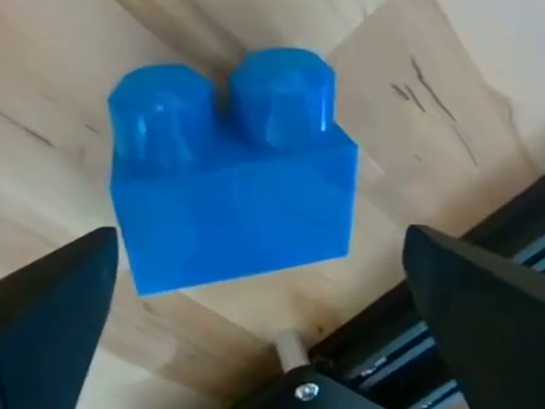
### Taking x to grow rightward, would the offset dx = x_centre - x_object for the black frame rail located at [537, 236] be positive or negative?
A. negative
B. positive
A.

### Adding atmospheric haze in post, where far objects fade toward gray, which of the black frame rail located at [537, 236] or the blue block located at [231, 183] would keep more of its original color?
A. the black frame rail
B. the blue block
B.

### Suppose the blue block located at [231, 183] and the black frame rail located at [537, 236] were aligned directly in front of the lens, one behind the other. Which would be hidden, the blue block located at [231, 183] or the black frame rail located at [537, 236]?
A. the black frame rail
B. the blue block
A.

